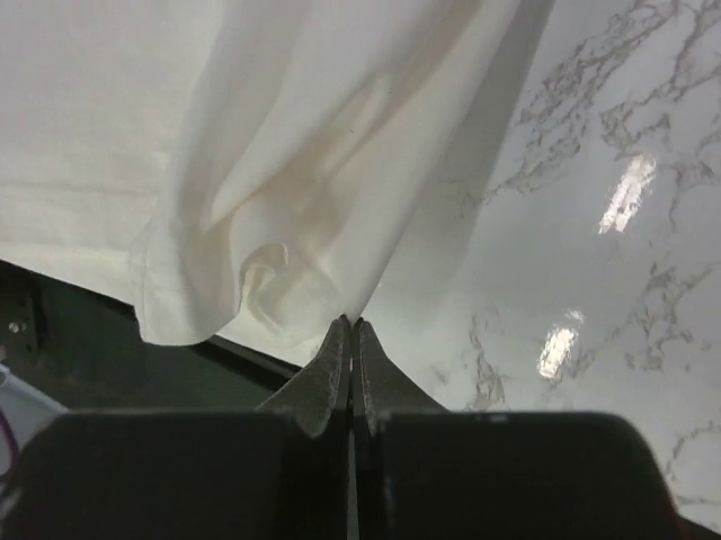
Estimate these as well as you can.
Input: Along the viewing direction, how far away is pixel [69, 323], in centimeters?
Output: 31.4 cm from the camera.
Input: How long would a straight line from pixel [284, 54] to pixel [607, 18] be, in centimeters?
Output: ~11.9 cm
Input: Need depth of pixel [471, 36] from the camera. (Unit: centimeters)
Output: The depth is 15.1 cm.
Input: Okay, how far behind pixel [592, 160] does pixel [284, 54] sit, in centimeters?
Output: Depth difference is 3.1 cm.
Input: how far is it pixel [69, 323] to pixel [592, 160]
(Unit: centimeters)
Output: It comes to 34.0 cm.
